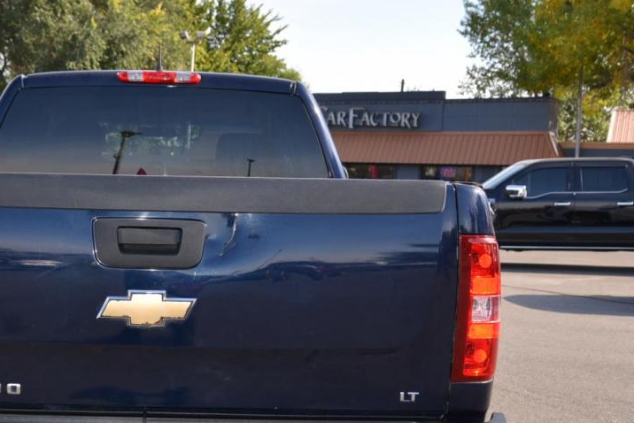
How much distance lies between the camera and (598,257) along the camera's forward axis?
23.1m

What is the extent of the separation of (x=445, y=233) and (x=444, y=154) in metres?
38.0

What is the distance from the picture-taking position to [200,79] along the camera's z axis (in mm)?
4634

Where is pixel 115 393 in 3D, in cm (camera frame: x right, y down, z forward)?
(-61, 55, 297)

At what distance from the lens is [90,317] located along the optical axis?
290 cm

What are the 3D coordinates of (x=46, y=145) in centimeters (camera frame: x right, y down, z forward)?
(-123, -30, 444)

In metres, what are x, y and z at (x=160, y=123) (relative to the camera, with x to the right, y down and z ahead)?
(-0.73, -0.41, 4.62)

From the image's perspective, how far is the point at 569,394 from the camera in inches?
305

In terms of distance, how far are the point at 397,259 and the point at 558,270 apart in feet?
54.0

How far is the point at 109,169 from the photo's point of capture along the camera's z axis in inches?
175

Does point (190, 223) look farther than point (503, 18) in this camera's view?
No

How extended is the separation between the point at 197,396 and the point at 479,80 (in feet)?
236

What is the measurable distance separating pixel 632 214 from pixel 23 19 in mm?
26267

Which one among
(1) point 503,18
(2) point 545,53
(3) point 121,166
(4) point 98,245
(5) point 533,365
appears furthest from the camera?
(1) point 503,18

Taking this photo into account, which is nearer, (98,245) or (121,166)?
(98,245)

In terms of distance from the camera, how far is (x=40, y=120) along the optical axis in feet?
14.8

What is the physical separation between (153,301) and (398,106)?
1562 inches

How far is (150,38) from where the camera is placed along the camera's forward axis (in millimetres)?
40426

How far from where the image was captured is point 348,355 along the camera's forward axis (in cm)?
306

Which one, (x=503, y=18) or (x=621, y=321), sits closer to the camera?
(x=621, y=321)

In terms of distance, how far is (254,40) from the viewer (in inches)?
2268

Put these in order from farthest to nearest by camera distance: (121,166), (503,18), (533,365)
1. (503,18)
2. (533,365)
3. (121,166)

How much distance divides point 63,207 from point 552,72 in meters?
34.1
